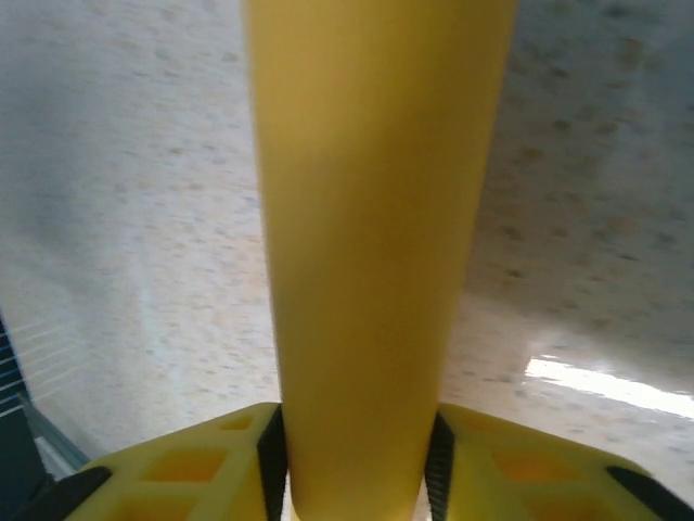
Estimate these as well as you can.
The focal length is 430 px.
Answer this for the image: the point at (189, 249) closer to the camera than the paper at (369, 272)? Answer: No.
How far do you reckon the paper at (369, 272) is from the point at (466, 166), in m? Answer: Approximately 0.019 m.
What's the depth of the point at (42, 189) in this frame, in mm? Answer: Approximately 301 mm.
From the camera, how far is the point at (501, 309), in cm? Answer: Its depth is about 11.5 cm.
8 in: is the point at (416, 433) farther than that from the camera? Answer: No.
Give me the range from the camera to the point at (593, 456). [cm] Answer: Approximately 6.4 cm.
